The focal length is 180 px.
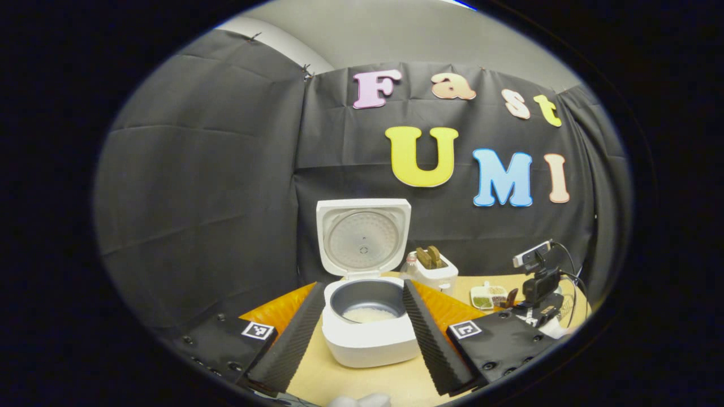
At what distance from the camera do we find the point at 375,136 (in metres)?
0.914

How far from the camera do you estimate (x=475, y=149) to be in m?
0.760

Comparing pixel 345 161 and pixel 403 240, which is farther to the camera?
pixel 345 161

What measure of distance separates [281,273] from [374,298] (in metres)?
0.589

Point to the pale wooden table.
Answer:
(396, 384)

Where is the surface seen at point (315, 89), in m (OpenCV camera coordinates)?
(-0.338, -0.940, 0.990)

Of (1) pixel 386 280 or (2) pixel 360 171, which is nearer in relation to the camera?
(1) pixel 386 280

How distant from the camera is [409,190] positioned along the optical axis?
0.886 m

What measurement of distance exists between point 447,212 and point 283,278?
96.5cm

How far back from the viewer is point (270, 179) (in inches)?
32.95

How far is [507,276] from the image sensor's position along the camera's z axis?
638 mm

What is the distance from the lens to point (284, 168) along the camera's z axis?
0.924 meters

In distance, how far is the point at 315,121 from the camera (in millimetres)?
996

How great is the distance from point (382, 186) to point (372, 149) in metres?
0.237

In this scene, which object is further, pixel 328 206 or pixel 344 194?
pixel 344 194

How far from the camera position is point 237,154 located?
647mm

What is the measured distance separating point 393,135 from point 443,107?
1.192 ft

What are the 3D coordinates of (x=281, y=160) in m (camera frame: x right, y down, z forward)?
(-0.453, -0.291, 0.898)
